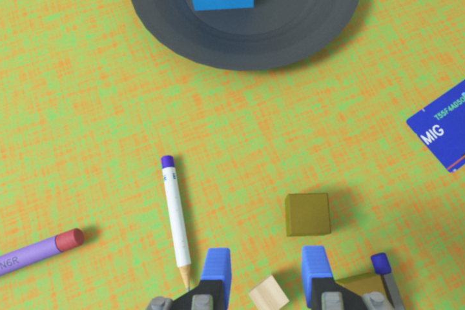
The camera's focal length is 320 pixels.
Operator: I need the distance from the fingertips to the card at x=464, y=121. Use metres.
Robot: 0.216 metres
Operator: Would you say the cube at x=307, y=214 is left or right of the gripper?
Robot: right
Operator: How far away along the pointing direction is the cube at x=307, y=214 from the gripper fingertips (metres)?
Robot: 0.066 metres
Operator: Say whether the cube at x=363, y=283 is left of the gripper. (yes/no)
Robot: no
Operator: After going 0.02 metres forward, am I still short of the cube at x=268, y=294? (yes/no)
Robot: yes
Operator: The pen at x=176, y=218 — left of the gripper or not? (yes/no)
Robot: yes
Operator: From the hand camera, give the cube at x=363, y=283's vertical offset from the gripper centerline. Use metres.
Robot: down by 0.050 metres
